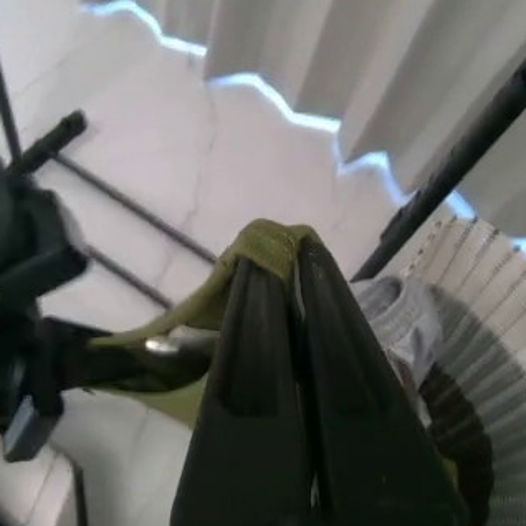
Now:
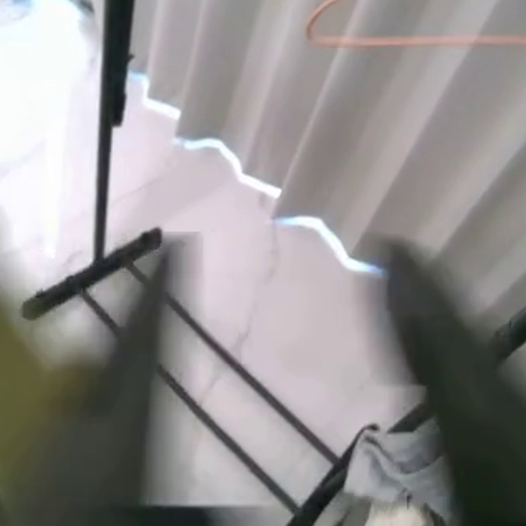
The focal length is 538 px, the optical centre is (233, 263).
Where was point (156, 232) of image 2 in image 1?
[78, 116]
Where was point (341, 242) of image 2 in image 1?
[282, 96]
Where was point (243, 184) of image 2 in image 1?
[167, 47]
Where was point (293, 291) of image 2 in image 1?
[238, 158]
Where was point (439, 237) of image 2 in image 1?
[383, 74]
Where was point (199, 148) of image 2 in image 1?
[111, 12]
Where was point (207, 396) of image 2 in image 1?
[163, 281]
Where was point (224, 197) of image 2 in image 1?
[147, 66]
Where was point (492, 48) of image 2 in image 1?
out of view
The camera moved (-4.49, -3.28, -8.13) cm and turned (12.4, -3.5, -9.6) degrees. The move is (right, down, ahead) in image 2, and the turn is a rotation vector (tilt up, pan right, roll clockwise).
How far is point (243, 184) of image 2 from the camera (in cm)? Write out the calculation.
Match in image 1: (167, 47)
Lens distortion: small
With the camera's turn undone = (167, 47) rotated by (-12.4, 3.5, 9.6) degrees = (228, 169)
Disparity in x = 228 - 243 = -15 px
Pixels from centre = 228 - 233 = -5 px
Depth = (focal length × move right - pixels from centre × move ahead) / disparity = (538 × (-4.49) - (-5) × (-8.13)) / (-15) = (-2415.62 - 40.65) / (-15) = -2456.27 / (-15) = 163.8 cm
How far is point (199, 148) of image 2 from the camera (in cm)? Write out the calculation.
Match in image 1: (111, 12)
Lens distortion: small
With the camera's turn undone = (111, 12) rotated by (-12.4, 3.5, 9.6) degrees = (183, 131)
Disparity in y = 131 - 148 = -17 px
Pixels from centre = 131 - 263 = -132 px
Depth = (focal length × move down - pixels from centre × move ahead) / disparity = (538 × (-3.28) - (-132) × (-8.13)) / (-17) = (-1764.64 - 1073.16) / (-17) = -2837.8 / (-17) = 166.9 cm
